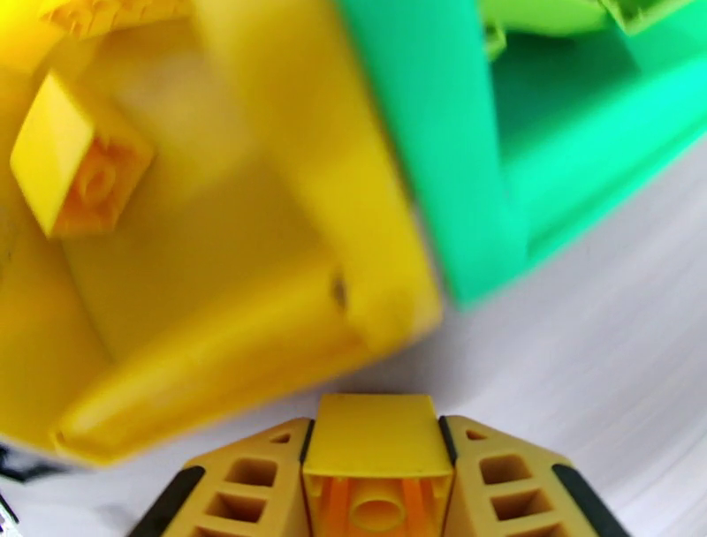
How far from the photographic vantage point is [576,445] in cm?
10.9

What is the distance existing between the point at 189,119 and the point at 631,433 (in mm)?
196

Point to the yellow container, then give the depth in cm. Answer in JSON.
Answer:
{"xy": [265, 221], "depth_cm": 9.3}

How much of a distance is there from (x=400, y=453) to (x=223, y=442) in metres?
0.07

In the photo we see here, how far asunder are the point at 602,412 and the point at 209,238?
14.5 centimetres

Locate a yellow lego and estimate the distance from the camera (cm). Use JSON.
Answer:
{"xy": [378, 482], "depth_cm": 6.8}

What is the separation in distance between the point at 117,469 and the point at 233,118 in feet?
0.48

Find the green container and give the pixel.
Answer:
(442, 132)

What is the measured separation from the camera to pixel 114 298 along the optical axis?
0.10 m

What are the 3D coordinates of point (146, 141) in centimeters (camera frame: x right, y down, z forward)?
(-6.4, -3.5, 8.9)

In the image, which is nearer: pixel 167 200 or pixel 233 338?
pixel 233 338

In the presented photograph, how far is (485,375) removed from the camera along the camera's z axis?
10.5cm

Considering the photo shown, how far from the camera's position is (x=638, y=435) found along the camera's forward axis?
109mm

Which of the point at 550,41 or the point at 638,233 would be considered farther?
the point at 638,233

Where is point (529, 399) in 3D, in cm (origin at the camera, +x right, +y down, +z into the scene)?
(5.4, 4.4, 10.6)

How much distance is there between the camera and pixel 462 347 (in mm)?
104

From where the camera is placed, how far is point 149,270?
95mm

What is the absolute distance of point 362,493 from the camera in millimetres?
67

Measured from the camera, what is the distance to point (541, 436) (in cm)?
10.8
